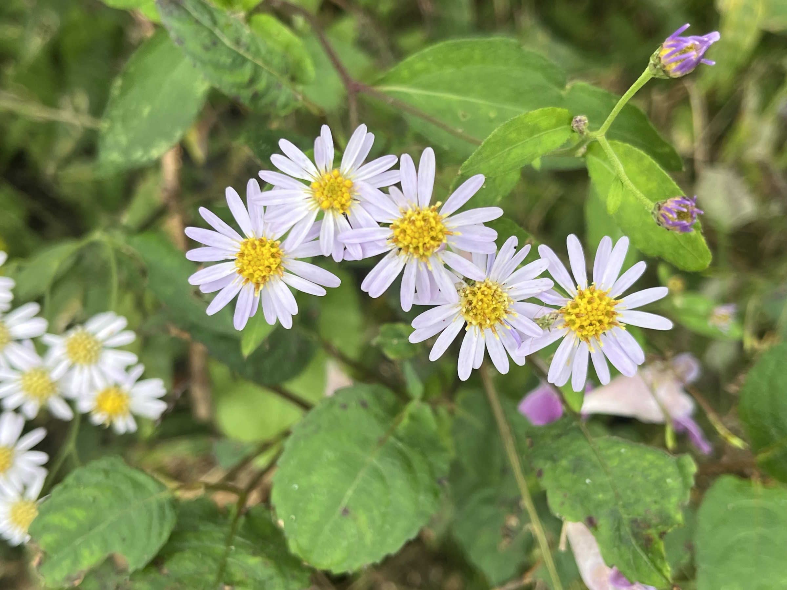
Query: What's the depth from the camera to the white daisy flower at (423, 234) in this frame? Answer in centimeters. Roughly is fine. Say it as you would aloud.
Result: eleven centimetres
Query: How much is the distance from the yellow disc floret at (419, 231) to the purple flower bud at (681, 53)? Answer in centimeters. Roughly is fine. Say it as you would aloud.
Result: five centimetres
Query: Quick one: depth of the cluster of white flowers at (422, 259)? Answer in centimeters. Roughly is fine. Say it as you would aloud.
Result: twelve centimetres
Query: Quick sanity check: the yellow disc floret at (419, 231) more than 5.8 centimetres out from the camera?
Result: yes
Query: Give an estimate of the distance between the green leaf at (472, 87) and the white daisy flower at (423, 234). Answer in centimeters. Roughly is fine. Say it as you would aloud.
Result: four centimetres
